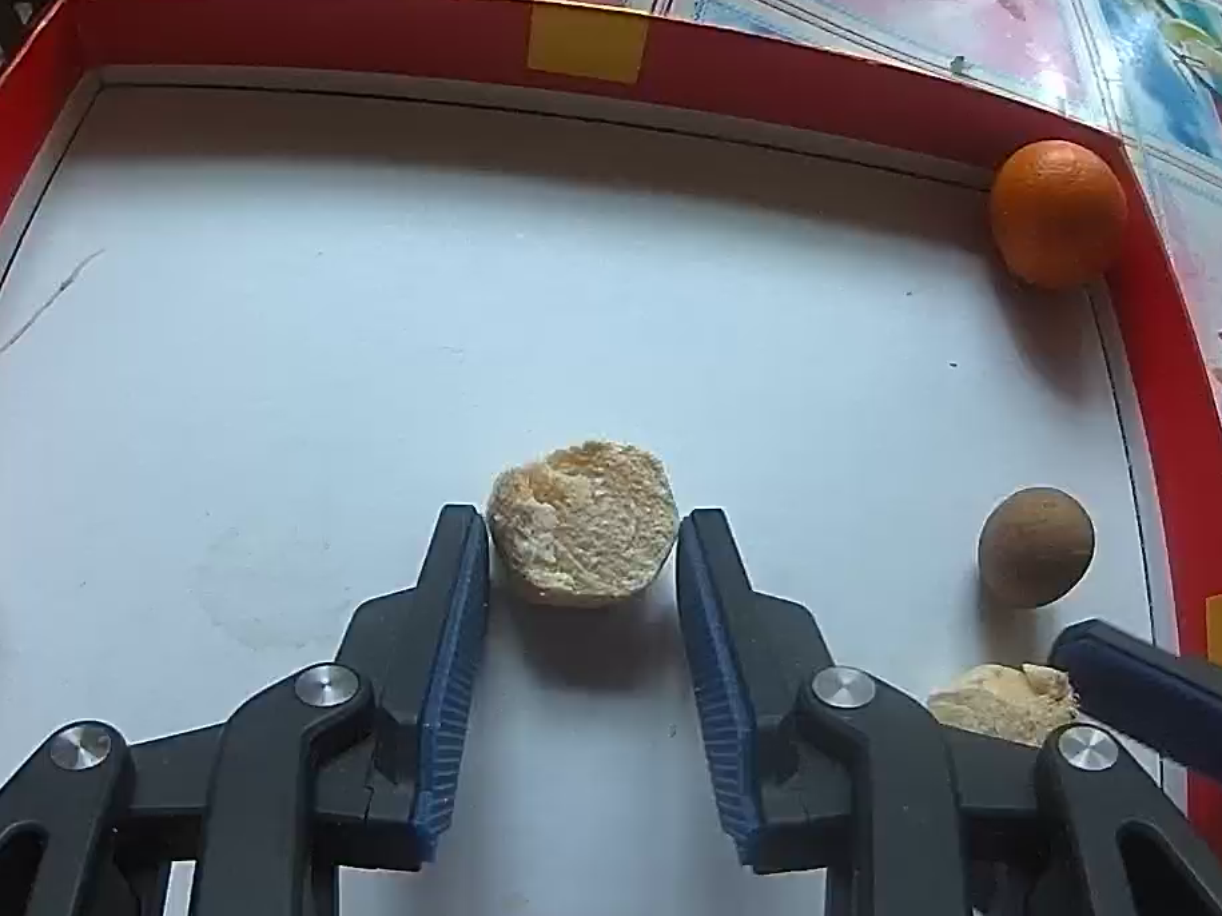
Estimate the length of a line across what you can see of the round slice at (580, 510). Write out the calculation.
Real size ≈ 2.4 cm
Edge pixels: (565, 447), (605, 605)
Apparent size = √((605 − 565)² + (605 − 447)²) = 163 px
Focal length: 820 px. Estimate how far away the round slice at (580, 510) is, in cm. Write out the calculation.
Depth = focal length × real size / apparent size = 820 × 2.4 / 163 = 12.1 cm
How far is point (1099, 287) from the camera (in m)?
0.174
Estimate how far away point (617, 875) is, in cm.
10.7
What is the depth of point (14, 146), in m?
0.145
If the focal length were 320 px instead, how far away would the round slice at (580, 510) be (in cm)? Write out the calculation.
Depth = focal length × real size / apparent size = 320 × 2.4 / 163 = 4.7 cm
